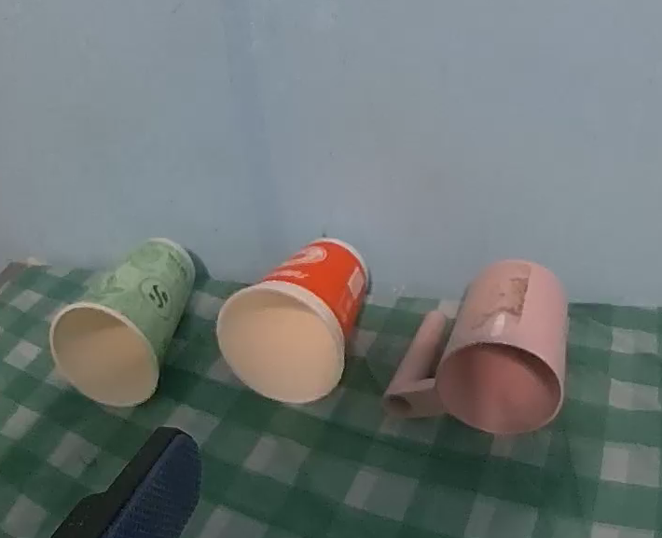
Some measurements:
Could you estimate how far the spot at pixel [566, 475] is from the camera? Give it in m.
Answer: 0.293
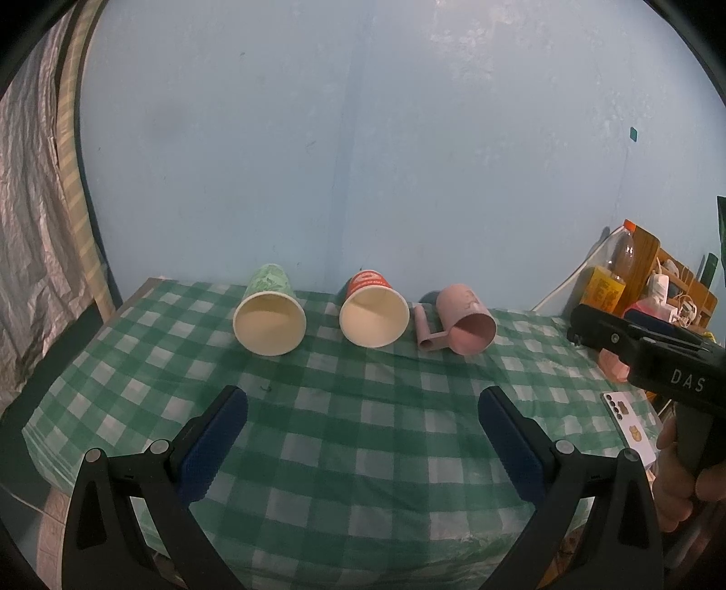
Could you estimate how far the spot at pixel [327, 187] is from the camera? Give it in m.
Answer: 0.380
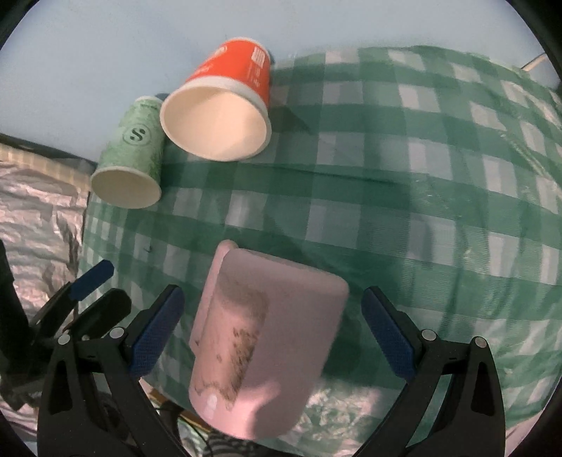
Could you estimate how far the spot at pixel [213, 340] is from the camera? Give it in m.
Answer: 0.087
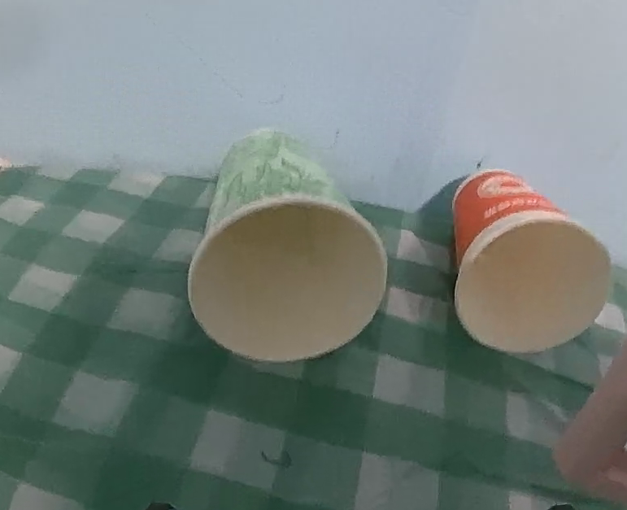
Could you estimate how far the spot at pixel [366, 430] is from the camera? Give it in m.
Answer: 0.212
